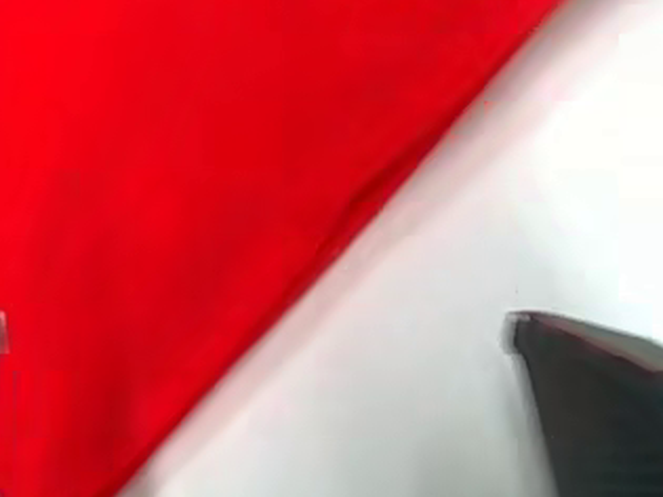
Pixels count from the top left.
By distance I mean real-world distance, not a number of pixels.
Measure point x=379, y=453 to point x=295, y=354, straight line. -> approximately 2.4 cm
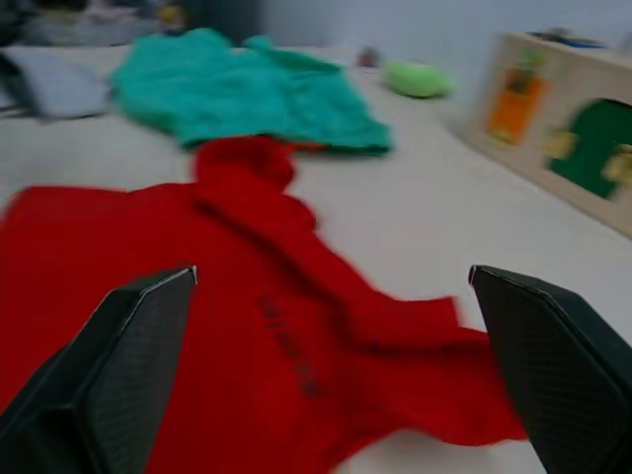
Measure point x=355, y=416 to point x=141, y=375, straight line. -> approximately 12.7 cm
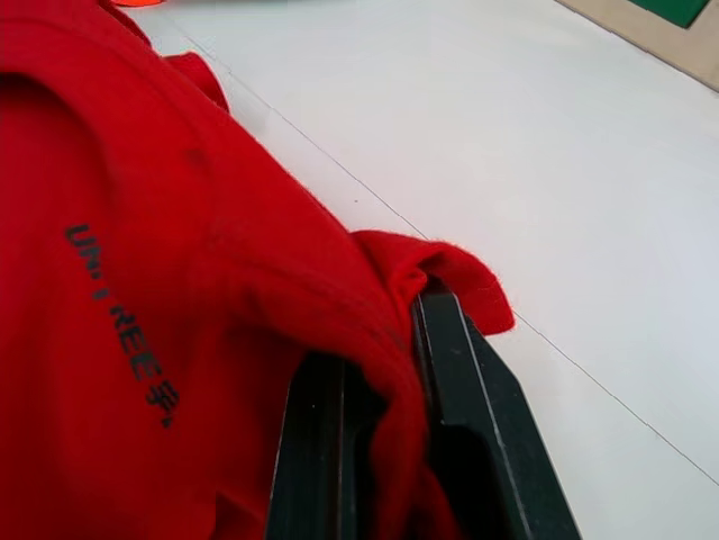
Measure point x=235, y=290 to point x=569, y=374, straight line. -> approximately 13.3 cm
